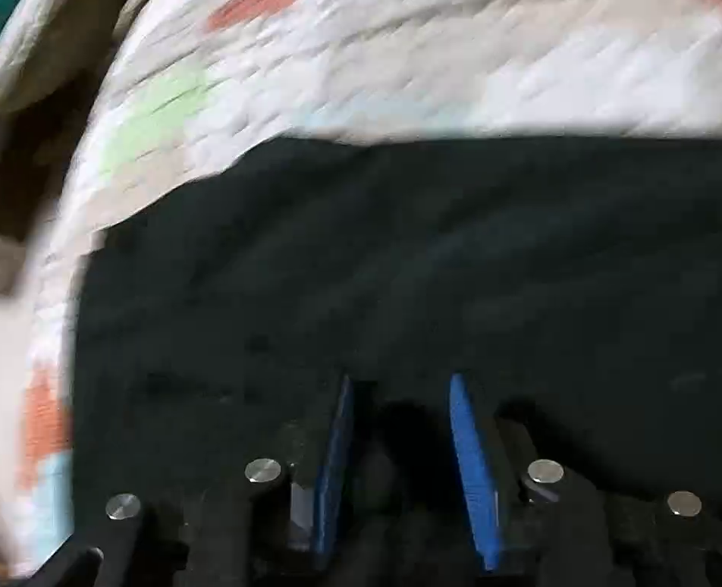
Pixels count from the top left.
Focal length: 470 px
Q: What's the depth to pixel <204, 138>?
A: 243 mm.
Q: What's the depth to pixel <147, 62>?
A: 309 mm.
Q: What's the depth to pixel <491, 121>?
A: 179 mm.
